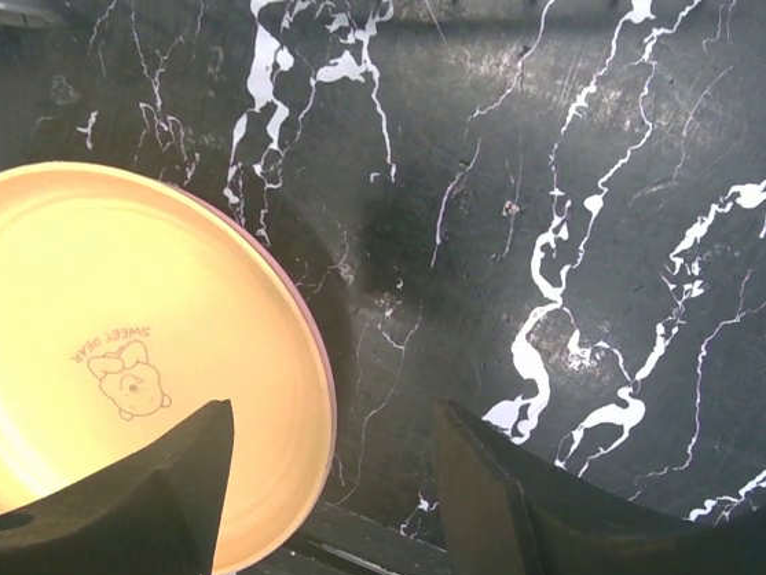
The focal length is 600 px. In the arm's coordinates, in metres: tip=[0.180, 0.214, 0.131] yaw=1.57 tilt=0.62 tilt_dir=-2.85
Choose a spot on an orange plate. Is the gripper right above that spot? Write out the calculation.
Orange plate: at (117, 310)
Where the gripper would land: (386, 306)
Error right in the picture ≈ -0.124 m
Error up in the picture ≈ -0.005 m
Picture right, in the arm's axes = (cos(yaw), sin(yaw)) = (cos(1.57), sin(1.57)) = (0.001, 1.000)
Picture up, in the arm's axes = (-sin(yaw), cos(yaw)) = (-1.000, 0.001)
Move = error right · picture right + error up · picture up = -0.124 · (0.001, 1.000) + (-0.005) · (-1.000, 0.001) = (0.005, -0.124) m
New position = tip + move = (0.180, 0.214) + (0.005, -0.124) = (0.185, 0.090) m
Length of the move = √(0.005² + (-0.124)²) = 0.124 m
Lined up (within 0.02 m)? 0.124 ≥ 0.02, so no
